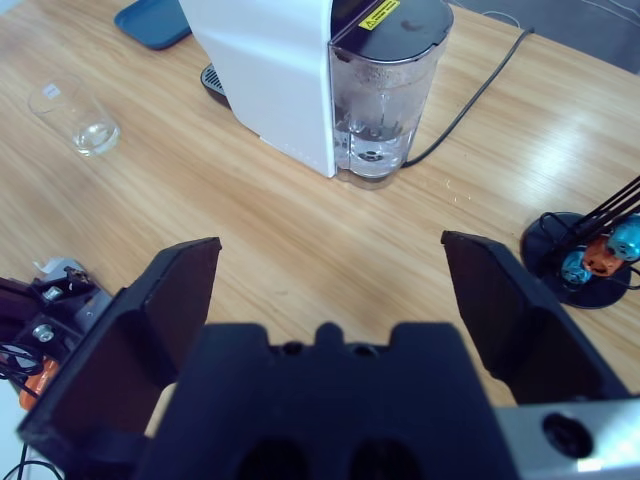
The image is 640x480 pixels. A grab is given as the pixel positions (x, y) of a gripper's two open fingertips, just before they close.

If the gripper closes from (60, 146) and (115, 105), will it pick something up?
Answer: No

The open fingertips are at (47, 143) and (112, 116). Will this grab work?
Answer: No

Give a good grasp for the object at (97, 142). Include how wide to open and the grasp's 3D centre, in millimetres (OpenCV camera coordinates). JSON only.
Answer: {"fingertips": [[43, 130], [99, 91]], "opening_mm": 90, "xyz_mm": [-350, -196, 396]}

